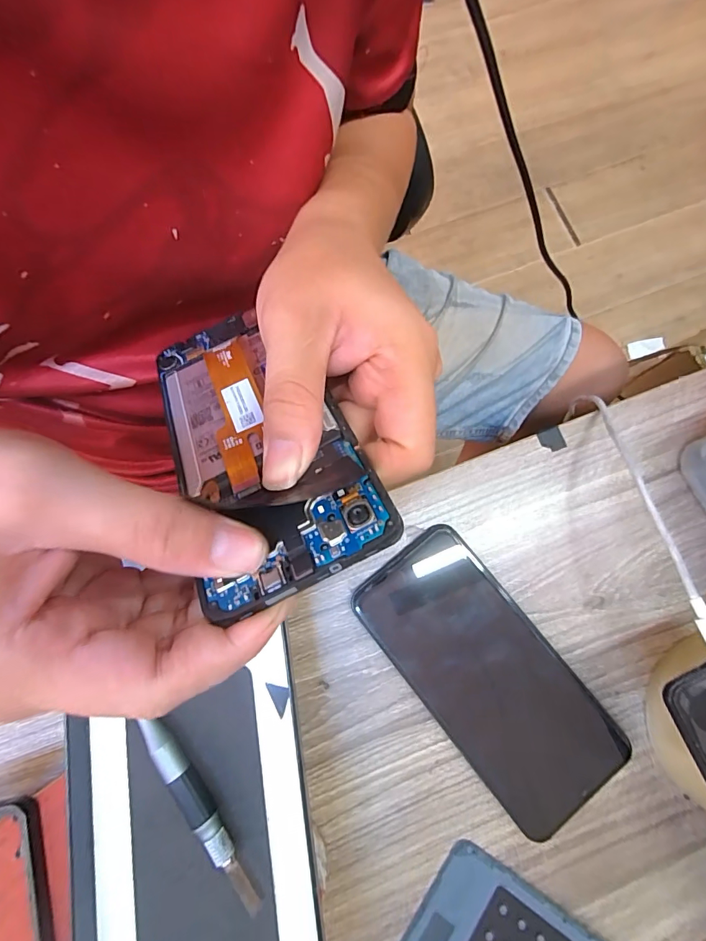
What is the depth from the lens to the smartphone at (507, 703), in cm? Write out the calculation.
Opposite edges: (390, 558), (588, 802)
Actual size parallel to the image plane ~ 17.6 cm
Apparent size = sqrt((588 - 390)**2 + (802 - 558)**2) = 314 px
Focal length ~ 440 px
Depth = focal length * actual size / apparent size = 440 * 17.6 / 314 = 24.7 cm
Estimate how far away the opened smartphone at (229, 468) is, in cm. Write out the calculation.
Opposite edges: (189, 337), (312, 587)
Actual size parallel to the image plane ~ 11.8 cm
Apparent size = sqrt((312 - 189)**2 + (587 - 337)**2) = 279 px
Depth = focal length * actual size / apparent size = 440 * 11.8 / 279 = 18.6 cm
